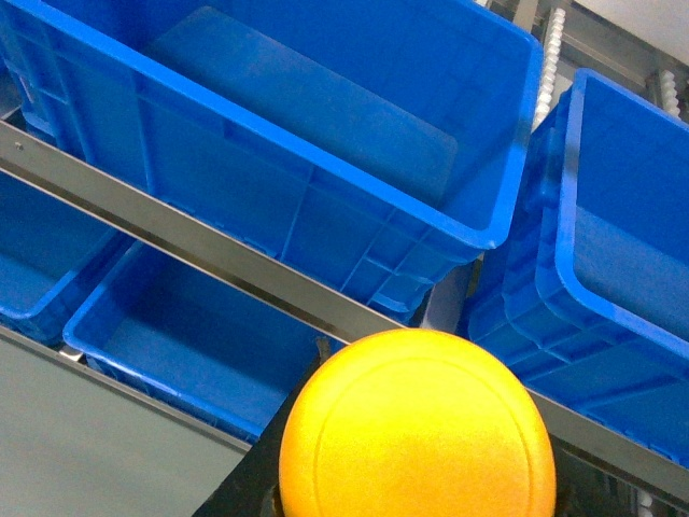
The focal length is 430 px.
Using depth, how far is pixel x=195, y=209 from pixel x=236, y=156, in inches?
3.9 inches
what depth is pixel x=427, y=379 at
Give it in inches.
2.6 inches
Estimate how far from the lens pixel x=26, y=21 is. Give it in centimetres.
27.0 centimetres
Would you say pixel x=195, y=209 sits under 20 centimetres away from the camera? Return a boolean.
false
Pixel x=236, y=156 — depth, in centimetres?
30.0 centimetres
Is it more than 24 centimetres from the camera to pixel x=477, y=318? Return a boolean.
true
